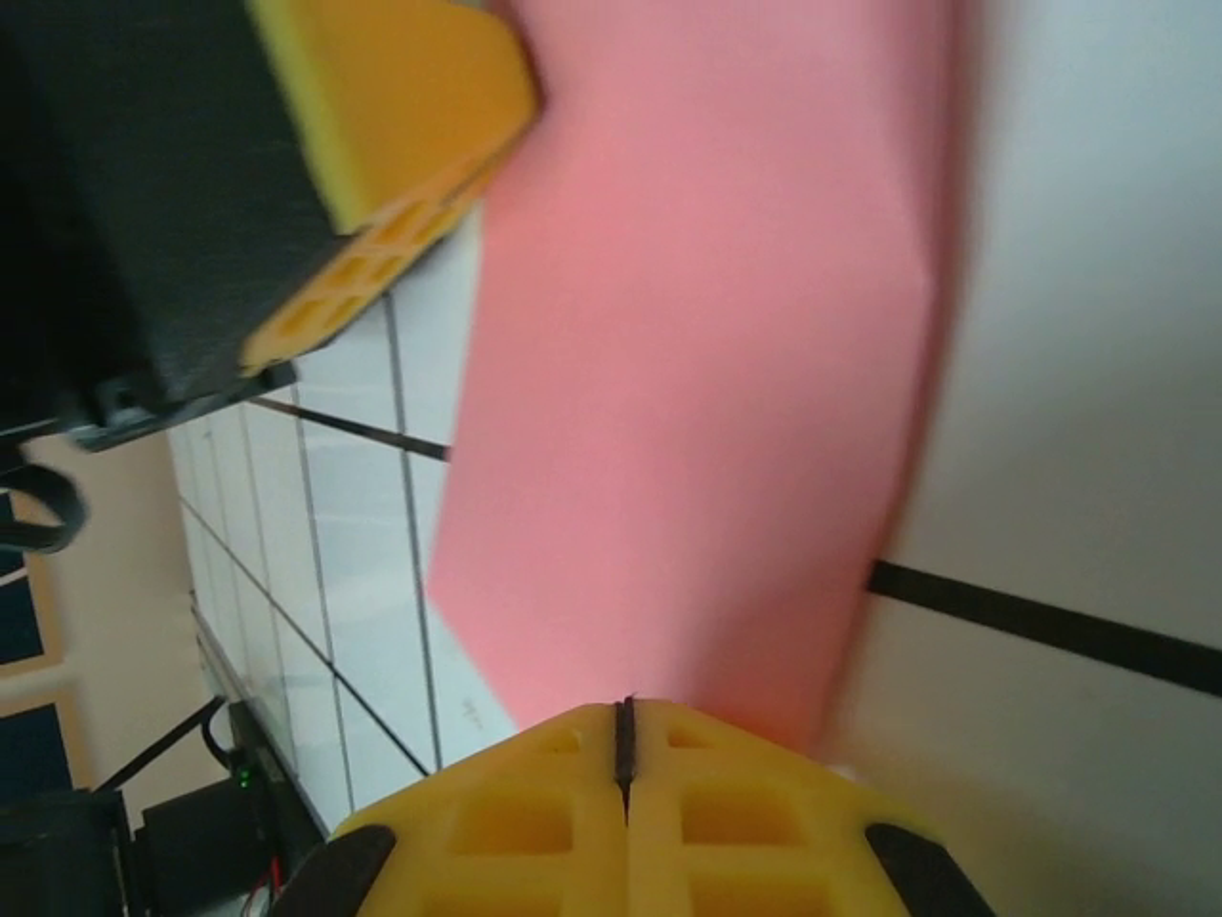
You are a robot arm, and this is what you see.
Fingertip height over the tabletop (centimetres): 2
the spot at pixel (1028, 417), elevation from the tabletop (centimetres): 0
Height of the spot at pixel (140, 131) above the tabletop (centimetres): 6
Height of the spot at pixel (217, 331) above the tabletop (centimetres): 5
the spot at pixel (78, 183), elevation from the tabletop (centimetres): 6
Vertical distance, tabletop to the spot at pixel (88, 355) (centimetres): 6
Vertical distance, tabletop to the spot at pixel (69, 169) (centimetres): 6
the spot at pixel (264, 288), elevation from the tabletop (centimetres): 4
